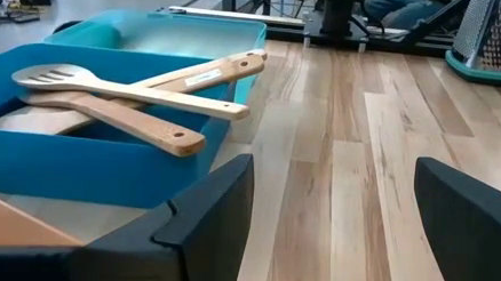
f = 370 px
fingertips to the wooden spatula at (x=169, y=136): 20 cm.
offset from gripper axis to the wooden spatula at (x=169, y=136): 11 cm to the left, 6 cm down.
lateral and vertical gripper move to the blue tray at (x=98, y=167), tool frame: 18 cm to the left, 8 cm down.
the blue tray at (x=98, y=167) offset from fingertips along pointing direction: 17 cm.
